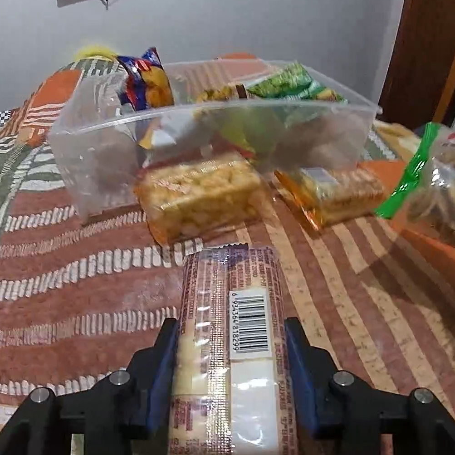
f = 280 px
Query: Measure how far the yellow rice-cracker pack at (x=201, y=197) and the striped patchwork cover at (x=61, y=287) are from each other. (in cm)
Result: It's about 11 centimetres.
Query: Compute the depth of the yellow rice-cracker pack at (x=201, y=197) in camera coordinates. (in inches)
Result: About 6 inches.
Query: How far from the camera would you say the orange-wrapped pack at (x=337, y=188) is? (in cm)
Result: Its depth is about 18 centimetres.
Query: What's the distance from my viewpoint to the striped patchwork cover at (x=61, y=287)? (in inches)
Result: 6 inches, roughly.
